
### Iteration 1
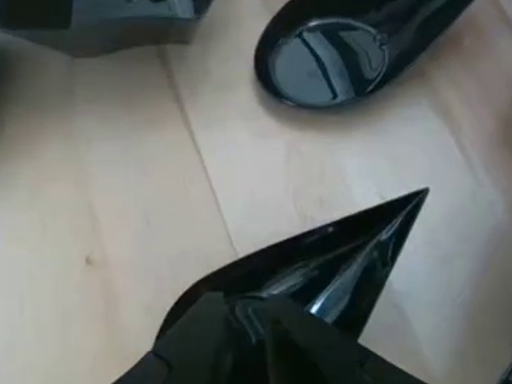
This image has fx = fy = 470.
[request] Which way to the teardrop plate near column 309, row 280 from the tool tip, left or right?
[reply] right

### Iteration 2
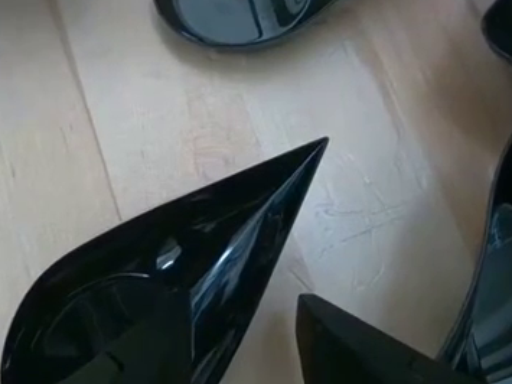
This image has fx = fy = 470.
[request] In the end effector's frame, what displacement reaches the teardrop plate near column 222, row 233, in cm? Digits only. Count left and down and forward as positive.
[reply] [0.6, -1.7, 0.7]

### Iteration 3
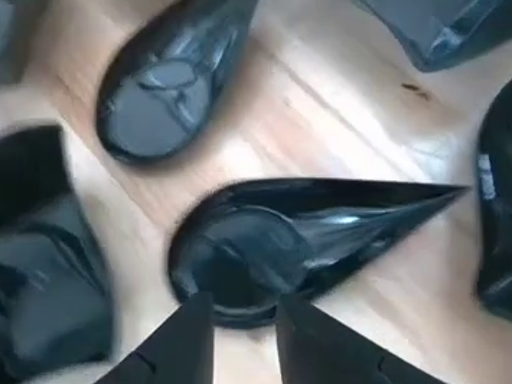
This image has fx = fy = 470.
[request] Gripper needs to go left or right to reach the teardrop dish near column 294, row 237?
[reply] right

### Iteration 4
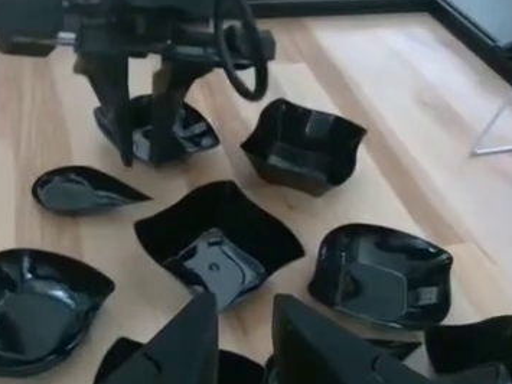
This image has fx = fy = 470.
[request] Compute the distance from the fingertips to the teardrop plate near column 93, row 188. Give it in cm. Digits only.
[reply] 27.9

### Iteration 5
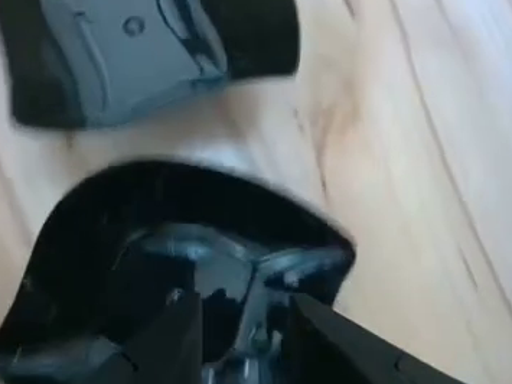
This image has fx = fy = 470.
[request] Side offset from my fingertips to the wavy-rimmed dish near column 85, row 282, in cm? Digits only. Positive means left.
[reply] 4.4
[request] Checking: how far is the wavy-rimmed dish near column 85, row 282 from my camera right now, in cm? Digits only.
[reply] 13.5
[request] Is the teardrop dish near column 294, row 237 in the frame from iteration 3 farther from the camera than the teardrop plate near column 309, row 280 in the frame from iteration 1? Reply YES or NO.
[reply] YES
